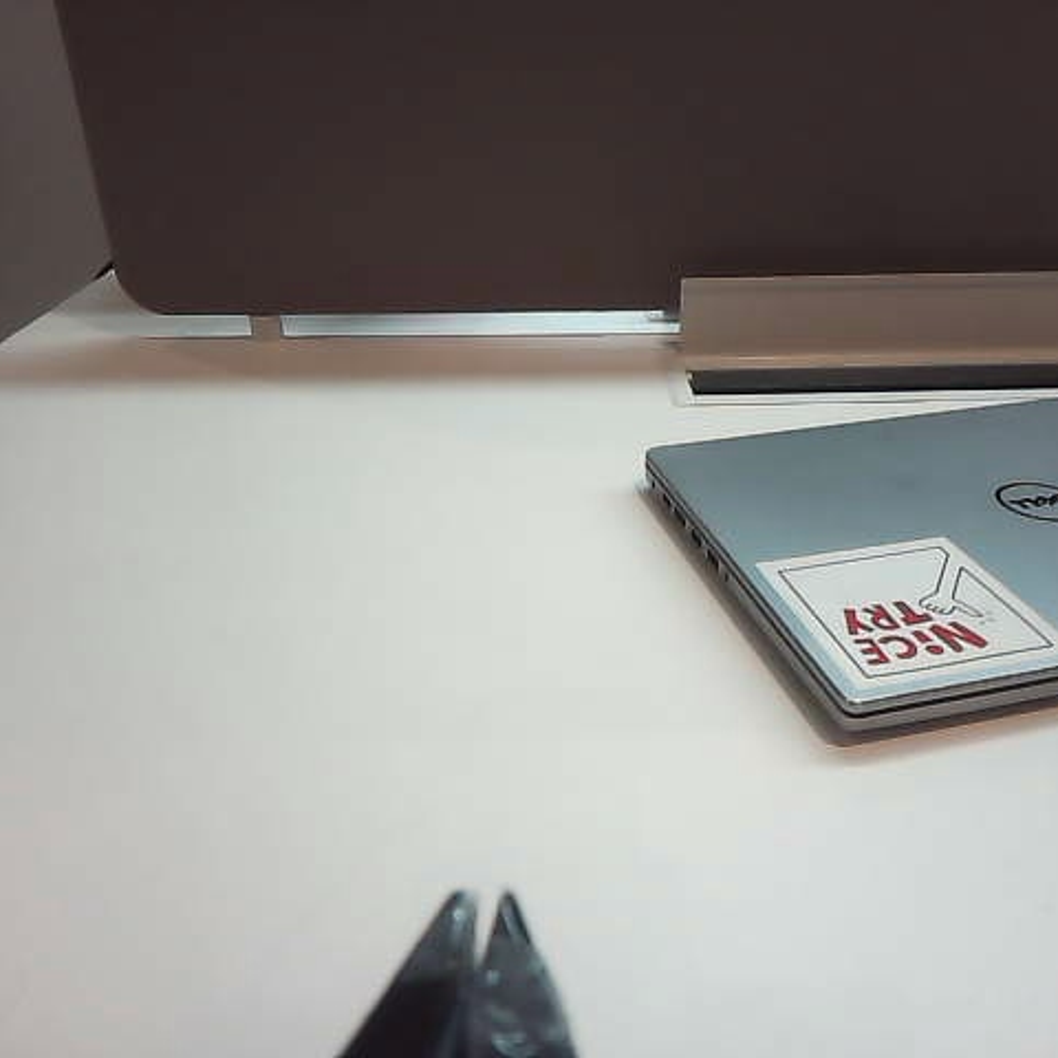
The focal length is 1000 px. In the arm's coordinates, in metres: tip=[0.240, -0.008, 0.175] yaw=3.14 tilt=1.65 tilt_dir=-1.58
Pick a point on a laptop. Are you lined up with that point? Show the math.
Laptop: at (1048, 552)
Where the gripper would land, going straight down: below the image
Gap right in the image ~ 0.213 m
Gap up in the image ~ 0.336 m
Image right, in the arm's axes = (cos(yaw), sin(yaw)) = (cos(3.14), sin(3.14)) = (-1.000, 0.002)
Image up, in the arm's axes = (-sin(yaw), cos(yaw)) = (-0.002, -1.000)
Move = gap right * image right + gap up * image up = 0.213 * (-1.000, 0.002) + 0.336 * (-0.002, -1.000) = (-0.214, -0.336) m
Goal = tip + move = (0.240, -0.008) + (-0.214, -0.336) = (0.026, -0.344) m
Length of the move = sqrt((-0.214)**2 + (-0.336)**2) = 0.398 m
Lined up (within 0.02 m)? 0.398 >= 0.02, so no
